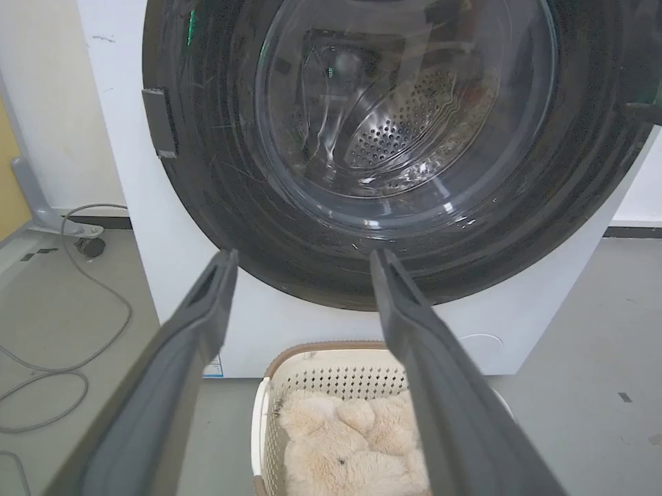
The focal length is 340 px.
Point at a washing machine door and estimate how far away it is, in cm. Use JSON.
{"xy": [259, 227], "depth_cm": 39.5}
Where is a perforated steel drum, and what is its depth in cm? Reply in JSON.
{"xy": [396, 131], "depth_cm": 41.2}
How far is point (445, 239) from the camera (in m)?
0.43
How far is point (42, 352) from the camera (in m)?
0.67
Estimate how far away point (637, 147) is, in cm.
33.4
